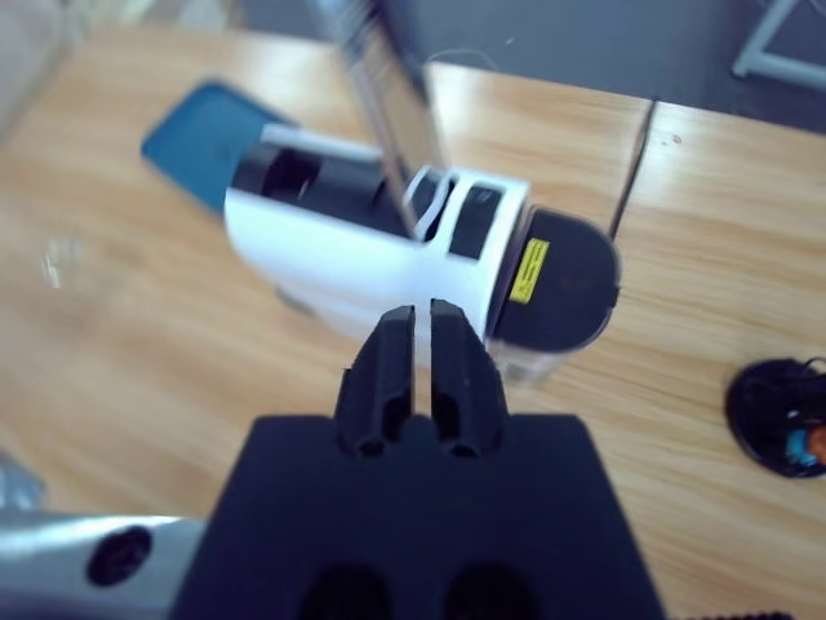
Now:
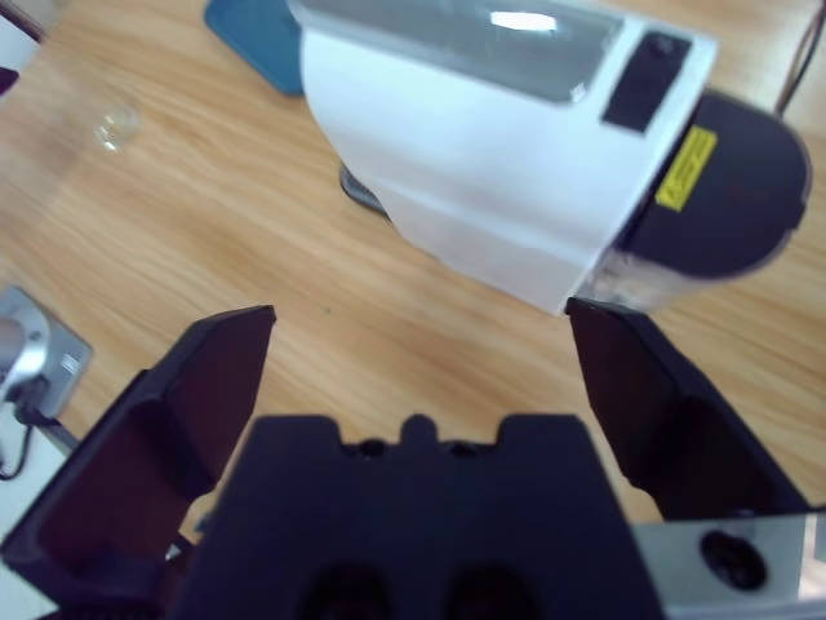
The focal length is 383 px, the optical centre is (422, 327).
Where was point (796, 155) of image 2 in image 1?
[607, 251]
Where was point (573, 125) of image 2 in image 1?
[429, 258]
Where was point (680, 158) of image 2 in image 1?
[524, 264]
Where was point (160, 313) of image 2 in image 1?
[108, 432]
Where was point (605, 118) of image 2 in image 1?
[451, 251]
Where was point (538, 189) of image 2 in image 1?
[419, 300]
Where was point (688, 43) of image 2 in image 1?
[500, 193]
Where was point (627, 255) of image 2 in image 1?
[499, 341]
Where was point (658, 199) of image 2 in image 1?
[511, 297]
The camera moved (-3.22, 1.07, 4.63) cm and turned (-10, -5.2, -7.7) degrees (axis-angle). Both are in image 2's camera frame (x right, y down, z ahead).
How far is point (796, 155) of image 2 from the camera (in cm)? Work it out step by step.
Match in image 1: (607, 251)
Lens distortion: too large to triangulate
Estimated depth ≈ 18.4 cm
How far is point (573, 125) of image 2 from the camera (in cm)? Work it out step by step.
Match in image 1: (429, 258)
Lens distortion: small
Corrected for the turn = (429, 258) rotated by (10, 5.2, 7.7) degrees = (479, 189)
Shift in x = 479 - 573 = -94 px
Pixels from centre = 479 - 422 = 57 px
Depth = (focal length * move right - pixels from centre * move ahead) / shift = (383 * (-3.22) - 57 * 4.63) / (-94) = (-1233.26 - 263.91) / (-94) = -1497.17 / (-94) = 15.9 cm
